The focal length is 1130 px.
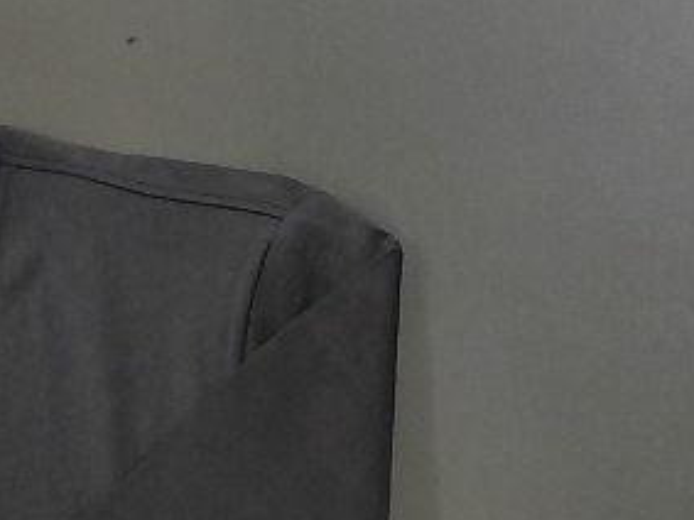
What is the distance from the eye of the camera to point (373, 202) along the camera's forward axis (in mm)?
380

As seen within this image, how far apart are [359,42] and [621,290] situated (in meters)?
0.131

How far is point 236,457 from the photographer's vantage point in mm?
369

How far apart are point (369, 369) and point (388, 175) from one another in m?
0.067

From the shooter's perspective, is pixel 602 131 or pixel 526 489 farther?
pixel 602 131

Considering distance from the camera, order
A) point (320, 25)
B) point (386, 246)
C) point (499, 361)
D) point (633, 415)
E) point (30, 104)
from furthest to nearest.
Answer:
point (30, 104) → point (320, 25) → point (386, 246) → point (499, 361) → point (633, 415)

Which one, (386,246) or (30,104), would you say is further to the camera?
(30,104)

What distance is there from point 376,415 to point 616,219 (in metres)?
0.096

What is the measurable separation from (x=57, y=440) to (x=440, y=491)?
0.140 metres

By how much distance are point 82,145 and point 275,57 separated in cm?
8.1

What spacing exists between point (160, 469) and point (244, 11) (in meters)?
0.167

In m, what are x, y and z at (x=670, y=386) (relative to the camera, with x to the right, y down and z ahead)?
(0.095, 0.037, 0.323)

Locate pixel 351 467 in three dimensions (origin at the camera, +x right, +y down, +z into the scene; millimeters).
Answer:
(2, 65, 352)

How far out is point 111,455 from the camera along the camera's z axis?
0.389 metres

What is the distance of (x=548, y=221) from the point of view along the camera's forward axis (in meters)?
0.354

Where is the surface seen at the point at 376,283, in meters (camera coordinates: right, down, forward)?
(0.010, 0.008, 0.364)

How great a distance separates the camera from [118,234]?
1.358ft

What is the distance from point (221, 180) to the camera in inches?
15.91

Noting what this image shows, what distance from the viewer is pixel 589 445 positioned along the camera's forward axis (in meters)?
0.328

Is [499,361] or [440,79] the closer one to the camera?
[499,361]

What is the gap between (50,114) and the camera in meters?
0.442

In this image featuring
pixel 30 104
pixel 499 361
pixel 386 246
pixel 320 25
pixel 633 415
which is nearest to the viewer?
pixel 633 415

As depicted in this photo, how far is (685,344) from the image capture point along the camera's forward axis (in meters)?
0.325
